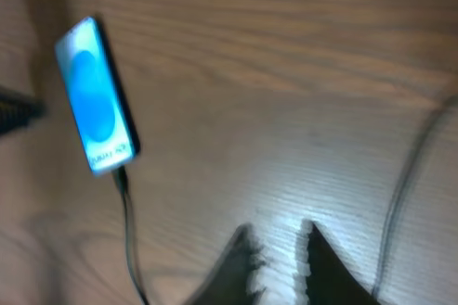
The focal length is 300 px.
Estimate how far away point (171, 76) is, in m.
0.288
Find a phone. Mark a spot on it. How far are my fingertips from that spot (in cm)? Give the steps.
Where the fingertips would meet: pixel (269, 246), depth: about 9.5 cm
Phone: pixel (85, 64), depth: about 32.0 cm
Forward = object depth - fingertip depth = 32.0 - 9.5 = 22.5 cm
Right of the fingertips: about -19.7 cm
Down from the fingertips: about -11.2 cm
Distance = sqrt(forward^2 + right^2 + down^2) = sqrt(22.5^2 + (-19.7)^2 + (-11.2)^2) = 31.9 cm
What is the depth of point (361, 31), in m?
0.218
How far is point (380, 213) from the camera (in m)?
0.223
